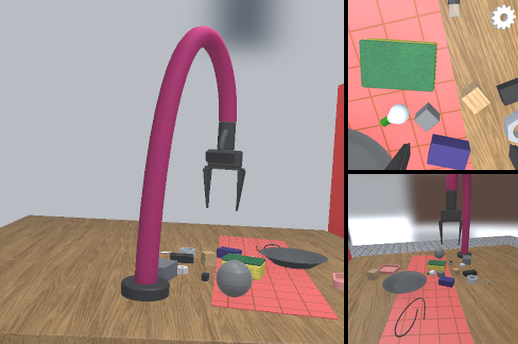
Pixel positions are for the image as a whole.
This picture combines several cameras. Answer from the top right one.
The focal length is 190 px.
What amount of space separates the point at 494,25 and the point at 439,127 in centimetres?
16.4

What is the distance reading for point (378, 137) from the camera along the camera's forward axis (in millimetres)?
290

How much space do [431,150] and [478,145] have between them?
0.076 meters

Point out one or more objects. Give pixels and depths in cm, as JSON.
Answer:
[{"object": "block", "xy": [427, 117], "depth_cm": 24.8}, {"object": "gear", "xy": [506, 15], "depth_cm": 21.8}, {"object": "sponge", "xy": [398, 64], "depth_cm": 21.7}, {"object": "bulb", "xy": [396, 115], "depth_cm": 24.8}]

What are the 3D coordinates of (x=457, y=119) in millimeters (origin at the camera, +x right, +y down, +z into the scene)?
(37, 51, 273)

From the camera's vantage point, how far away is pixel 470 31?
23.7 cm

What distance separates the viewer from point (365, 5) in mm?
235

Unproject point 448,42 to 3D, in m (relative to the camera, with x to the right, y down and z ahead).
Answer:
(0.021, -0.057, 0.243)

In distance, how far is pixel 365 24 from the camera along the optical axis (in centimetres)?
24.1

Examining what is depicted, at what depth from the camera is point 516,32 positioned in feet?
0.766

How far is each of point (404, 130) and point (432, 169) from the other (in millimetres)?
80

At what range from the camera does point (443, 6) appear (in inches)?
9.07

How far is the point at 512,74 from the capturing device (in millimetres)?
250

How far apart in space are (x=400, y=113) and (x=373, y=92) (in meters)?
0.054

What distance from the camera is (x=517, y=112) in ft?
0.849
